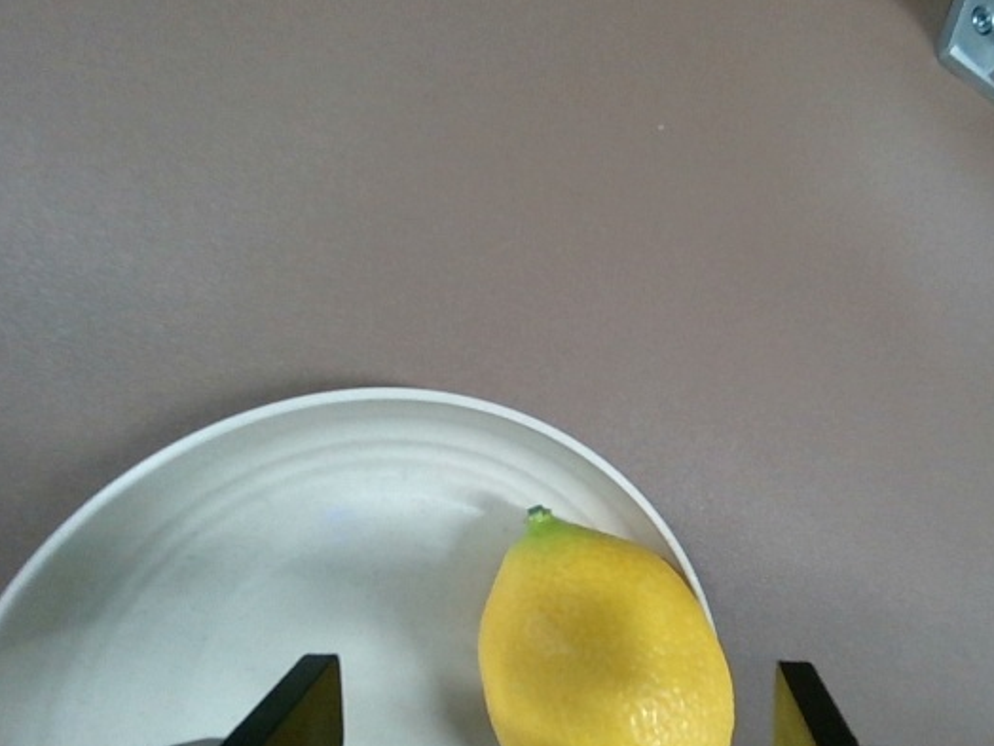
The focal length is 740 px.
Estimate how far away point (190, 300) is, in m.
0.200
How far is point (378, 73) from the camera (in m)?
0.218
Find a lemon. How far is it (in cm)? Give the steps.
Pixel: (606, 674)
Edge pixels: (478, 640), (730, 736)
Span in pixels = sqrt((730 - 478)^2 + (736 - 640)^2) = 270 px
True span ≈ 6.9 cm
Distance = focal length * true span / span in pixels = 740 * 6.9 / 270 = 18.9 cm
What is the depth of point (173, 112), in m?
0.200
